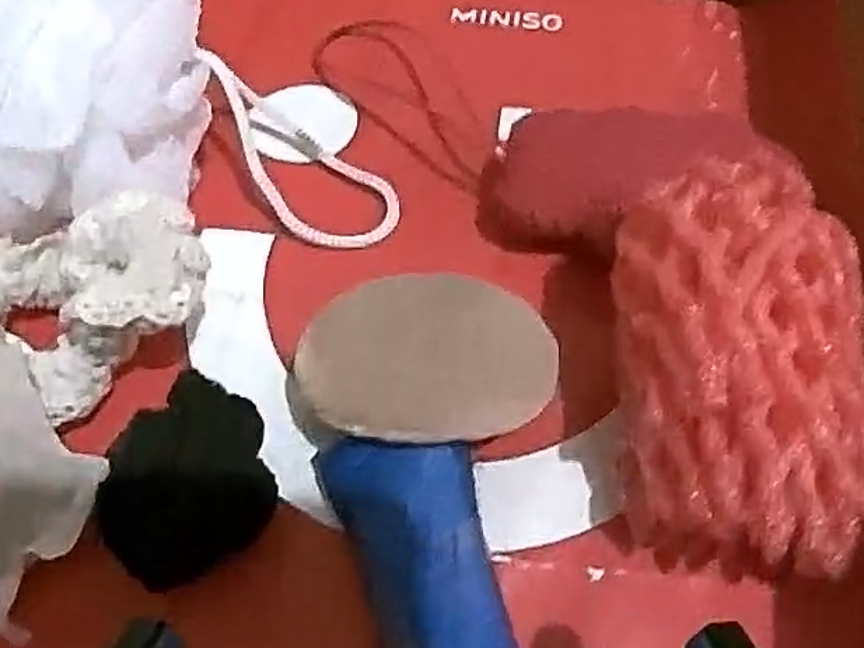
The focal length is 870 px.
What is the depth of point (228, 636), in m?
0.170
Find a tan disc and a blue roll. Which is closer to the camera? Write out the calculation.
Tan disc: pixel (423, 360), depth ≈ 17.4 cm
Blue roll: pixel (437, 626), depth ≈ 15.3 cm
Compare the depths: 15.3 < 17.4
Closer: blue roll
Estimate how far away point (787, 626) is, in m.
0.162
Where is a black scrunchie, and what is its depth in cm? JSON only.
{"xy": [185, 486], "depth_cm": 15.6}
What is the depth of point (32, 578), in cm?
17.5
